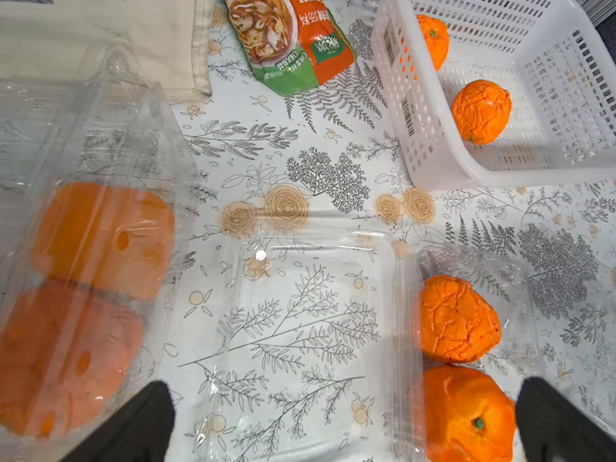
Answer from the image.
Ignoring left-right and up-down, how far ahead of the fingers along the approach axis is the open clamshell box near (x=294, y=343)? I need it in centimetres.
13.1 centimetres
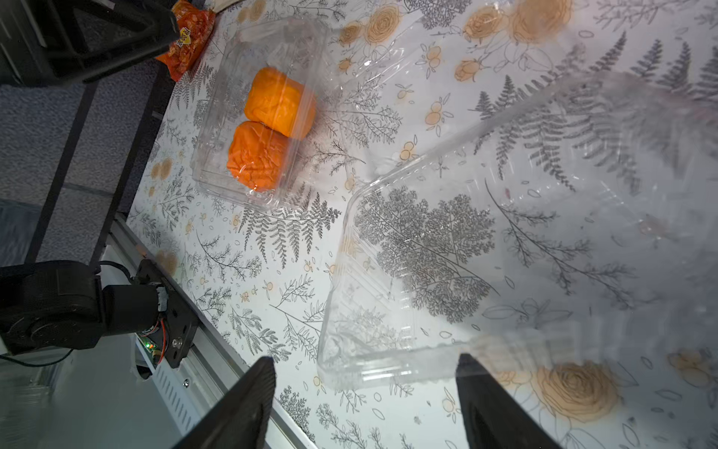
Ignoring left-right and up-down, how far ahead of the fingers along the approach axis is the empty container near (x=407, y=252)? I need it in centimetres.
11.8 centimetres
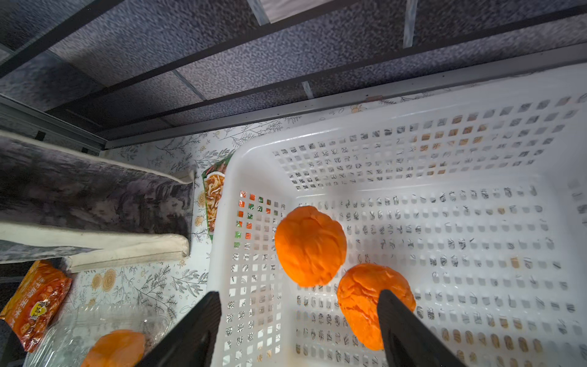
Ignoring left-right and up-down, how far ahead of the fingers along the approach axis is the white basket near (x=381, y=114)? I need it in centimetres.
12.6 centimetres
